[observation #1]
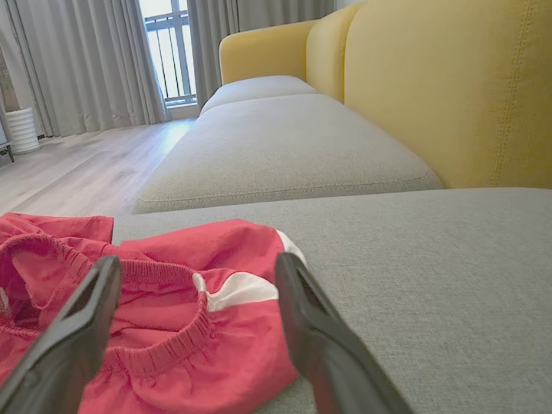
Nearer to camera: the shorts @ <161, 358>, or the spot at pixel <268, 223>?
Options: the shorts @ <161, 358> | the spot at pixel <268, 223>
the shorts @ <161, 358>
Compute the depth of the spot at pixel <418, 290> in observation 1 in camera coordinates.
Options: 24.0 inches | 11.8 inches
11.8 inches
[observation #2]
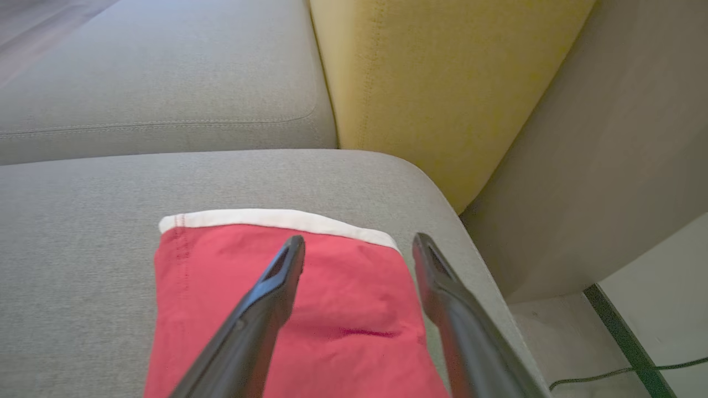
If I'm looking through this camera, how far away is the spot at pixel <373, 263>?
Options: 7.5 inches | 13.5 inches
7.5 inches
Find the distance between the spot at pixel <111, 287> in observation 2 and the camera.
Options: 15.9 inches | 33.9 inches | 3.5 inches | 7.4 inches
7.4 inches
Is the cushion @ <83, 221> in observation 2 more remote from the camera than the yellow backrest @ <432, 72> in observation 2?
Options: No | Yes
No
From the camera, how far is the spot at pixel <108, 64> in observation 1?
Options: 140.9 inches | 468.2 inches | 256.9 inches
140.9 inches
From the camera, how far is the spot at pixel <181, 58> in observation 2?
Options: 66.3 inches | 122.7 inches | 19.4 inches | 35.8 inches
19.4 inches
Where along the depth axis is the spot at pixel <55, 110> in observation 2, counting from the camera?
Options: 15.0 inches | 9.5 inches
15.0 inches
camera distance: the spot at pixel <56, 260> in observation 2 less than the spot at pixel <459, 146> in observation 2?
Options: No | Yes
Yes
